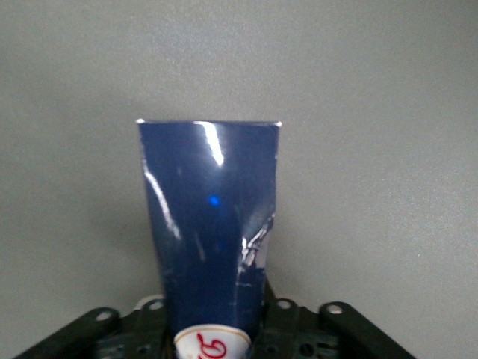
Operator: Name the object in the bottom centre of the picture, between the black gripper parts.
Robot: a dark blue squeeze tube
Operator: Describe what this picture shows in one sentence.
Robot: A shiny dark blue tube with a flat crimped end is held by a black gripper in front of a plain grey surface.
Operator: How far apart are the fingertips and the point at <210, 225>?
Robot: 83 millimetres.
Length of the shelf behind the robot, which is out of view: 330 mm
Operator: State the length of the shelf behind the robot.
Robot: 330 mm
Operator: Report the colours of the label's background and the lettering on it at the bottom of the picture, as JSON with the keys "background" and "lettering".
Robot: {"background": "white", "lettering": "red"}
